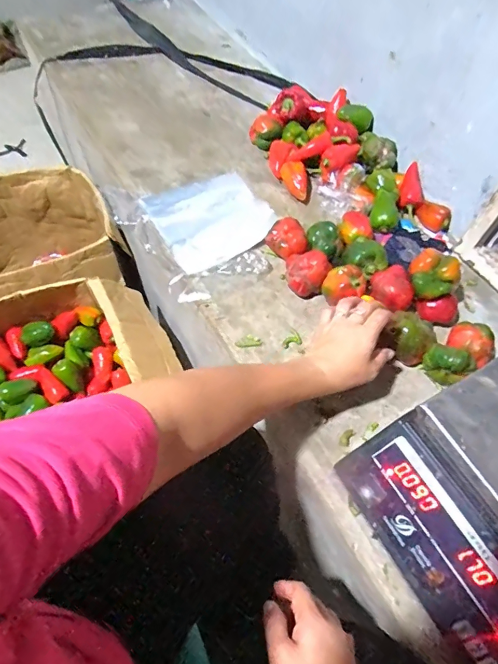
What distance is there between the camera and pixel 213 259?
63.3cm

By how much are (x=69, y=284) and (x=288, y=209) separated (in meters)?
0.42

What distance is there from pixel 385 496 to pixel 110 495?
308mm

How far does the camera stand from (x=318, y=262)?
0.58 m

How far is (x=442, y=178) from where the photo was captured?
0.68m

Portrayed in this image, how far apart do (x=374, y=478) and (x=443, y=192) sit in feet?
1.62

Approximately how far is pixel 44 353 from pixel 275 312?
1.549 ft

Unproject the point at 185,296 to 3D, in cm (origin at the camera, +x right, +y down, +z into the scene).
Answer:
(-9.2, -5.1, 60.0)

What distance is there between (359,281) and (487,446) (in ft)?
0.90

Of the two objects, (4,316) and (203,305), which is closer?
(203,305)

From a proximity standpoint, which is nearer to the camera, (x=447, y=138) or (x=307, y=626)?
(x=307, y=626)

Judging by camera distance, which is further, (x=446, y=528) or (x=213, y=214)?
(x=213, y=214)

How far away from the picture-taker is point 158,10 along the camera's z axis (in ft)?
3.42

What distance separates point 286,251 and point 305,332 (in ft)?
0.43

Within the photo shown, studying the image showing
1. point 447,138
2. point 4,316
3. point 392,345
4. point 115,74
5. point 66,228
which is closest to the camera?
point 392,345

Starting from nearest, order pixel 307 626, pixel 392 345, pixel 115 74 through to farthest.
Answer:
pixel 307 626
pixel 392 345
pixel 115 74

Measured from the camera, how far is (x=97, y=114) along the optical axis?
0.91 m

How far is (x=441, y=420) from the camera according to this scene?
411 millimetres

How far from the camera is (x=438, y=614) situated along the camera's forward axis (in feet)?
1.31

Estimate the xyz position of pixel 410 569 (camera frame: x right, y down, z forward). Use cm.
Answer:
(16.1, 23.6, 41.3)

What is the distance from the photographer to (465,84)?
609mm

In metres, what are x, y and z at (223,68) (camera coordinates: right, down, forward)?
(-0.057, -0.586, 0.925)

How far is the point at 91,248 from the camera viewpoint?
804mm
